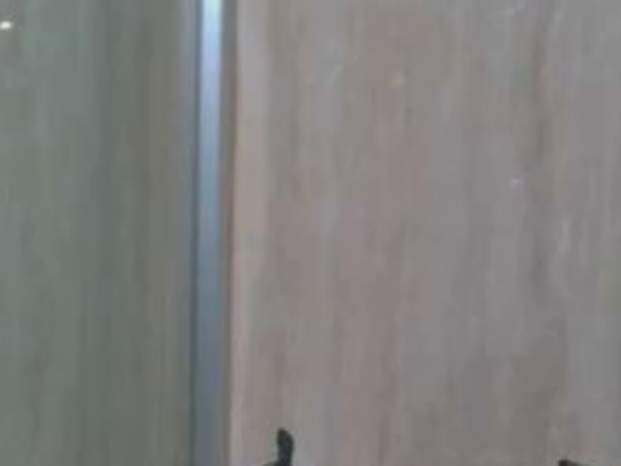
distance camera the spot at pixel (x=239, y=73)
Tell me briefly.
Somewhere near 0.671 m.
What's the z-distance of the spot at pixel (x=609, y=241) from the camera? Tell me briefly.
0.596 m from the camera.
The spot at pixel (x=609, y=241) and the spot at pixel (x=239, y=73): distance? Tell me briefly.
Around 0.430 m, point to point.
What's the z-distance of the spot at pixel (x=292, y=317) from the camera? Tell me briefly.
Maybe 0.640 m.
If I'm looking through this camera, how far away is the spot at pixel (x=205, y=274)? Tell me briefly.
Estimated at 0.621 m.
Guess how far the spot at pixel (x=529, y=262) is from the lens. Tell me briefly.
Approximately 0.607 m.
Is the spot at pixel (x=301, y=176) in excess of 0.38 m from the lens?
Yes.
Report the depth value at the spot at pixel (x=511, y=93). Tell me briefly.
Roughly 0.624 m from the viewpoint.
